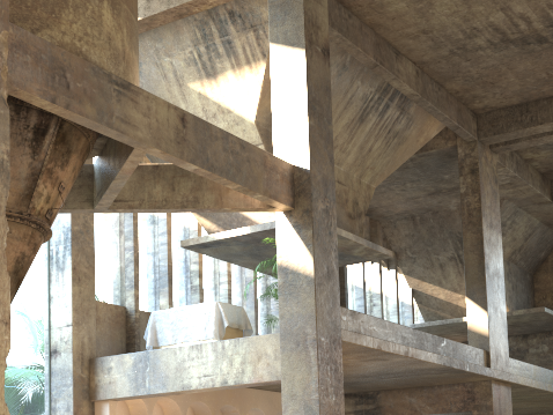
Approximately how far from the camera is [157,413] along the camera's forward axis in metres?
18.0

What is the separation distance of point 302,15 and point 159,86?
3.49 meters

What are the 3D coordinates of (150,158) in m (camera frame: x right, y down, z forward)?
(-2.24, -0.84, 18.55)

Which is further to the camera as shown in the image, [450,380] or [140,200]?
[450,380]

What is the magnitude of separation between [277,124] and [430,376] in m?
6.56

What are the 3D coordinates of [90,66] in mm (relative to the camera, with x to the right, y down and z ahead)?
(-2014, -1499, 11415)

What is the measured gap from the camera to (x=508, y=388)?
2083cm

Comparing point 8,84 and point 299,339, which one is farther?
point 299,339

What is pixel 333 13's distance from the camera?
16620 millimetres

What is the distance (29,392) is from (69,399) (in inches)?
1760

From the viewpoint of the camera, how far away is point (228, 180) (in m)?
13.4

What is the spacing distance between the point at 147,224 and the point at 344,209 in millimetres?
40059

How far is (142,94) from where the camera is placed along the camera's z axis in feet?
39.8

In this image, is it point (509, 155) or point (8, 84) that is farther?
point (509, 155)

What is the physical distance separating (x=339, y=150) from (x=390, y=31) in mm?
2540

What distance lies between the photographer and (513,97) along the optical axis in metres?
20.9

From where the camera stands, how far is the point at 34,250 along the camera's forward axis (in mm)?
12144

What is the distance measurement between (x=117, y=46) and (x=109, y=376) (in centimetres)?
632

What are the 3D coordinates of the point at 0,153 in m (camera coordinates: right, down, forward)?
(-2.33, -0.45, 8.75)

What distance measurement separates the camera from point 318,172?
14902 millimetres

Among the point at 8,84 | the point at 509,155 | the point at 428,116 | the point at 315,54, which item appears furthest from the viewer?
the point at 509,155

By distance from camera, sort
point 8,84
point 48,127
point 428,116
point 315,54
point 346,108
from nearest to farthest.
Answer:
point 8,84, point 48,127, point 315,54, point 346,108, point 428,116

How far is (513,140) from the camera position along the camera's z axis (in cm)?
2182
